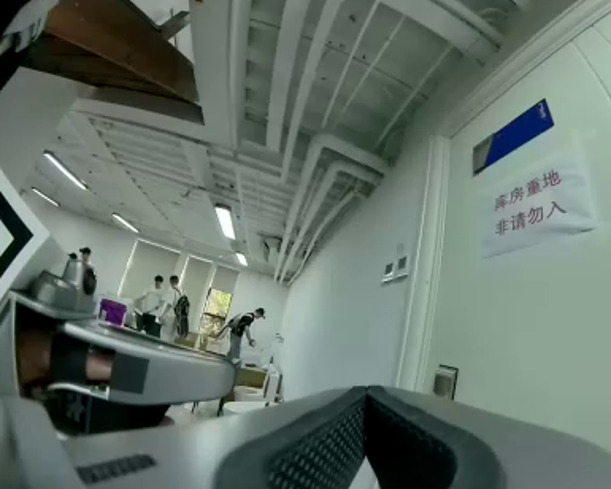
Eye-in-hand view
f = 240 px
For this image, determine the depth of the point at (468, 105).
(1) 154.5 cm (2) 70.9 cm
(2)
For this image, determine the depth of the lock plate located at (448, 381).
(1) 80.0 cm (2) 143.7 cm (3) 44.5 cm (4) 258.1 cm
(3)
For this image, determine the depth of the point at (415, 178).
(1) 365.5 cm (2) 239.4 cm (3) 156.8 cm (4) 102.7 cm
(4)
